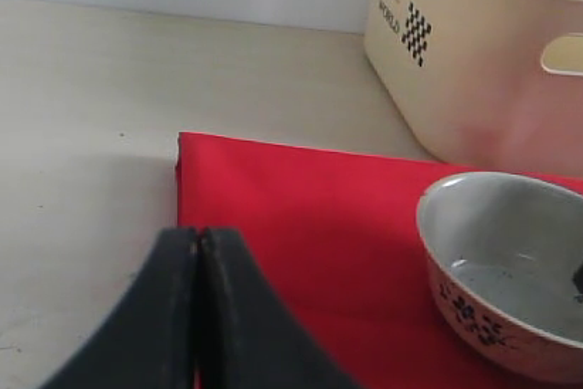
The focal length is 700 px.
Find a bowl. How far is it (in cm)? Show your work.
Location: (508, 237)
Edges: (517, 175), (561, 381)
Apparent size = √((561 - 517)² + (381 - 175)²) = 211 px
Real size ≈ 10.8 cm
Distance from the camera = focal length · real size / apparent size = 700 · 10.8 / 211 = 35.8 cm
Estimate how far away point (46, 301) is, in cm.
36.2
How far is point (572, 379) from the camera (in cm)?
31.6
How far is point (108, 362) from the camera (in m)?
0.075
